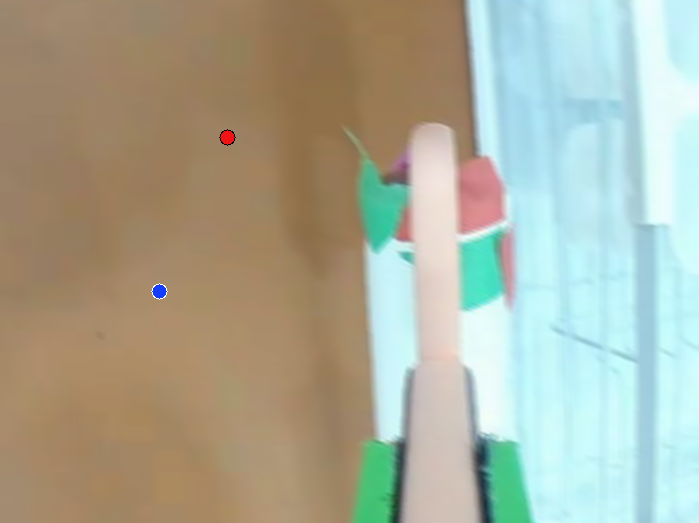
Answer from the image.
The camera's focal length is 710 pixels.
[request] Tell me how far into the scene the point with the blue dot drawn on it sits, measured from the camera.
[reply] 14.0 inches
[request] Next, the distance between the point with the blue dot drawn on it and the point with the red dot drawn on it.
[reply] 3.4 inches
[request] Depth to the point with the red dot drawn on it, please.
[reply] 14.2 inches
